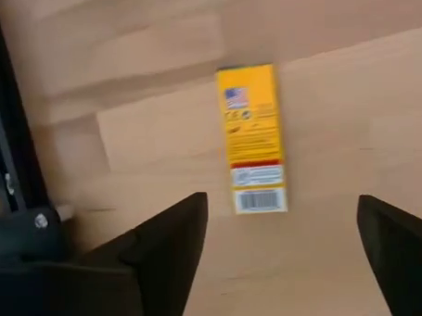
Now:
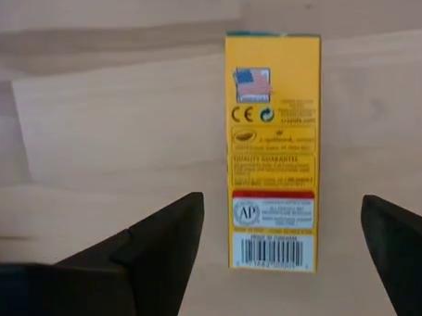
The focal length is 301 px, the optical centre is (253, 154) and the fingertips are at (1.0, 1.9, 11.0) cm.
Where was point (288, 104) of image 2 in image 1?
[258, 107]
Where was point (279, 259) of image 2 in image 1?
[264, 205]
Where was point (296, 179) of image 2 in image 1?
[268, 153]
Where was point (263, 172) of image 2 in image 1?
[248, 151]
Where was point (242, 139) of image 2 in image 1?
[233, 131]
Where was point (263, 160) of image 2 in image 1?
[247, 143]
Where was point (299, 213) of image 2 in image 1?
[272, 174]
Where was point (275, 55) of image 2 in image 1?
[246, 78]
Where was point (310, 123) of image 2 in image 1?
[273, 117]
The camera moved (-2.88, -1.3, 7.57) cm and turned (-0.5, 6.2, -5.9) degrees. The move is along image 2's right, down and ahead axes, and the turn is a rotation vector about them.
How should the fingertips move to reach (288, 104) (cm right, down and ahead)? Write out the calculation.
Same point in image 1: (258, 107)
Lens distortion: small
With the camera's turn undone = (258, 107) rotated by (0.5, -6.2, 5.9) degrees = (230, 103)
Disparity in x = 230 - 288 = -58 px
Pixels from centre = 230 - 253 = -23 px
Depth = (focal length * move right - pixels from centre * move ahead) / disparity = (301 * (-2.88) - (-23) * 7.57) / (-58) = (-866.88 - (-174.11)) / (-58) = -692.77 / (-58) = 11.9 cm
Right of the camera = (x - centre x) * depth / focal length = (288 - 253) * 11.9 / 301 = 1.4 cm
Down from the camera = (y - centre y) * depth / focal length = (104 - 154) * 11.9 / 301 = -2.0 cm
From the fingertips = (right, down, depth) - fingertips = (1.4, -2.0, 11.9) - (1.0, 1.9, 11.0) = (0.4, -3.9, 0.9) cm
Between the fingers? no
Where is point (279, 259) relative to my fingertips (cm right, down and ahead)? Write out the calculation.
Same point in image 1: (264, 205)
Lens distortion: small
With the camera's turn undone = (264, 205) rotated by (0.5, -6.2, 5.9) degrees = (226, 202)
Disparity in y = 202 - 259 = -57 px
Pixels from centre = 202 - 154 = 48 px
Depth = (focal length * move down - pixels from centre * move ahead) / disparity = (301 * (-1.3) - 48 * 7.57) / (-57) = (-391.3 - 363.36) / (-57) = -754.66 / (-57) = 13.2 cm
Right of the camera = (x - centre x) * depth / focal length = (279 - 253) * 13.2 / 301 = 1.1 cm
Down from the camera = (y - centre y) * depth / focal length = (259 - 154) * 13.2 / 301 = 4.6 cm
From the fingertips = (right, down, depth) - fingertips = (1.1, 4.6, 13.2) - (1.0, 1.9, 11.0) = (0.1, 2.7, 2.2) cm
Between the fingers? no
